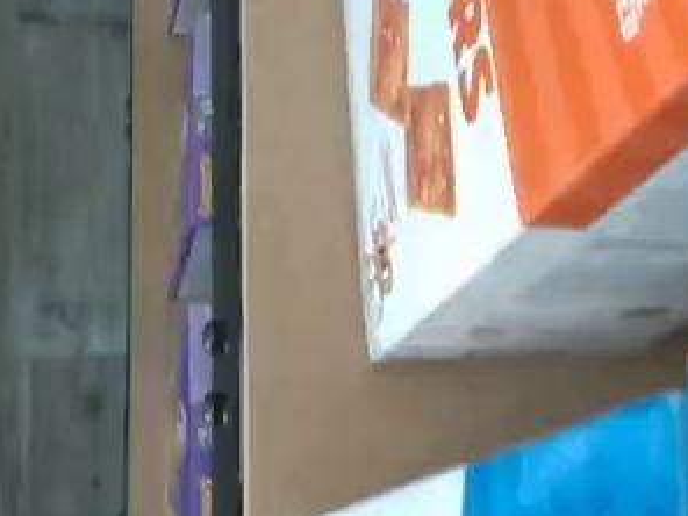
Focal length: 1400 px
How far off is point x=624, y=117 from whoever took this picture? (Unit: meters)
Answer:
0.188
How far from point x=624, y=117 is point x=565, y=233? (Unit: meters)
Answer:
0.053
Does point x=161, y=15 appear deeper in the image than point x=435, y=82? True or false?
Answer:
true
Can you tell me whether point x=419, y=233 or point x=45, y=187 is closer to the camera?
Answer:
point x=419, y=233
I want the one farther from the camera, point x=565, y=233 or point x=191, y=224.
Answer:
point x=191, y=224
So how far is point x=435, y=82 from point x=161, y=15? (Unit: meters)
Answer:
0.821
